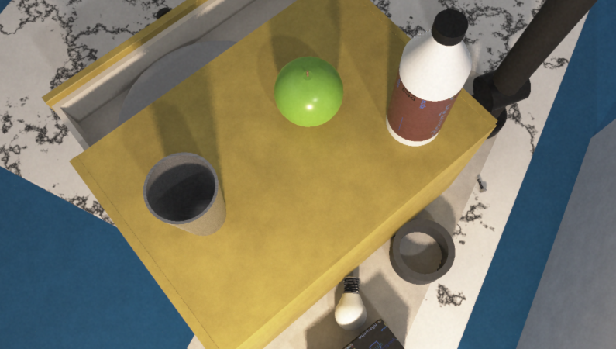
Find the distance between the bottle at (429, 80) and the camera. Reply in plain English. Answer: Approximately 49.1 cm.
How far does the camera sit from the bulb at (350, 305)? Reply in plain English. Answer: It's about 77.8 cm away.
Of pixel (115, 261) and the cup at (185, 194), which has the smaller depth? Reply in plain English. Answer: It's the cup at (185, 194).
Tell me how far into the scene pixel (525, 331) sits, measured from the camera. Reply in plain English. Answer: Its depth is about 151.3 cm.
Which one is more distant from the lens: pixel (293, 250) or pixel (142, 275)? Reply in plain English. Answer: I think pixel (142, 275).
The cup at (185, 194) and the bottle at (429, 80): distance? Reply in plain English. Answer: The distance is about 30.1 cm.
From the camera's point of view, is pixel (17, 234) or pixel (277, 200) farther away? Reply in plain English. Answer: Pixel (17, 234) is the farther one.
Measure the straight-line distance from pixel (115, 261) to the bulb at (350, 305). Reply in plain English. Answer: The distance is about 110.7 cm.
